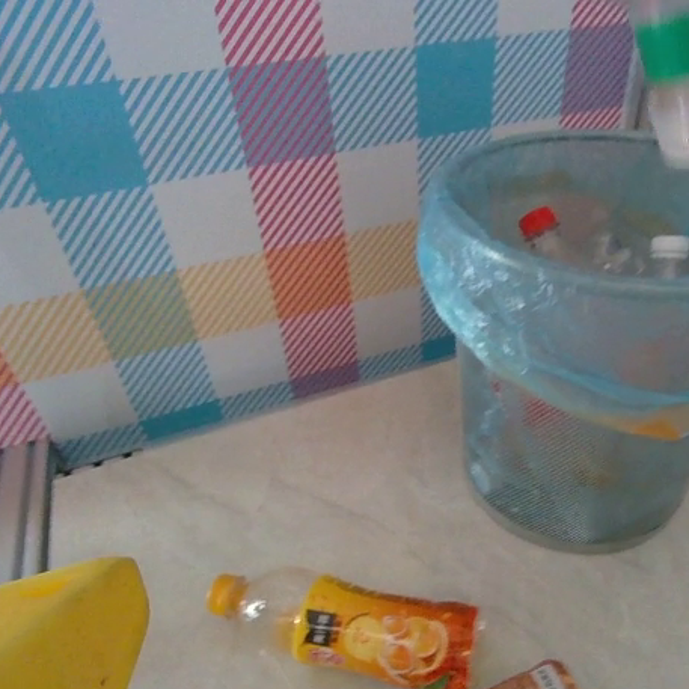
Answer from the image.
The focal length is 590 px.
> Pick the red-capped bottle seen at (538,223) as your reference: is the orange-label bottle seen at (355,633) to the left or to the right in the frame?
left
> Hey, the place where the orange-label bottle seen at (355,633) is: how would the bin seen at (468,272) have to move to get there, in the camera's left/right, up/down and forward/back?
left 73 mm, down 239 mm and forward 49 mm
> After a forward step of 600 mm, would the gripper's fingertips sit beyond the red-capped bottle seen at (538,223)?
yep
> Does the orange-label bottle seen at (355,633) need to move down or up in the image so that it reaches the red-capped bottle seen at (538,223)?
up
